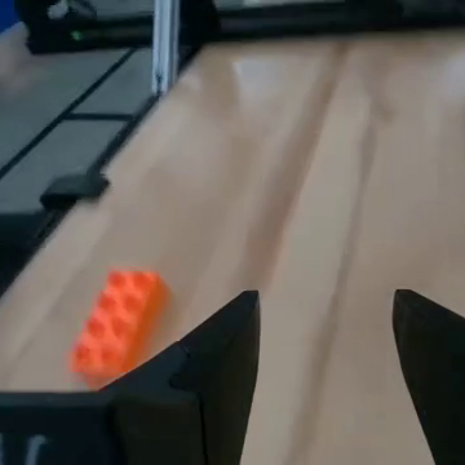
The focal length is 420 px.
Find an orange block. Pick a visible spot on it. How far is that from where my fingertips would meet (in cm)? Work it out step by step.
Where the fingertips would meet: pixel (325, 306), depth ≈ 10.9 cm
Orange block: pixel (118, 322), depth ≈ 22.8 cm
Ahead = object depth - fingertip depth = 22.8 - 10.9 = 11.9 cm
Right of the fingertips ≈ -10.2 cm
Down from the fingertips ≈ 2.9 cm
Distance = √(ahead² + right² + down²) = √(11.9² + (-10.2)² + 2.9²) = 15.9 cm
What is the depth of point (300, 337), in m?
0.22
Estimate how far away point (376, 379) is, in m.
0.20
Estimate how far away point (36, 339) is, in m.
0.26
